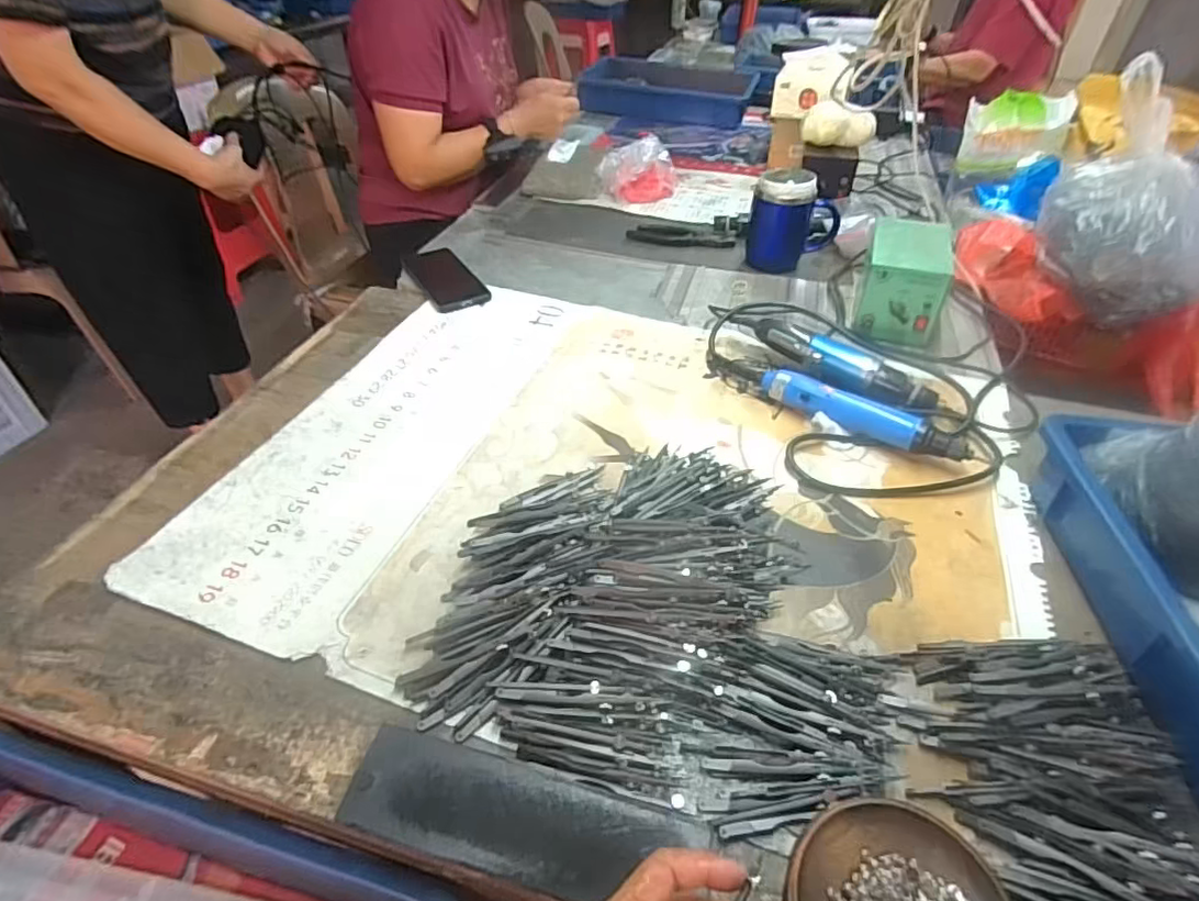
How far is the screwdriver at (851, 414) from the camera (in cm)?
64.5
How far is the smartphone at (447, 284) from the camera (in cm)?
88.2
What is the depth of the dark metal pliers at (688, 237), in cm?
101.1
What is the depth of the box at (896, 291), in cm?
80.4
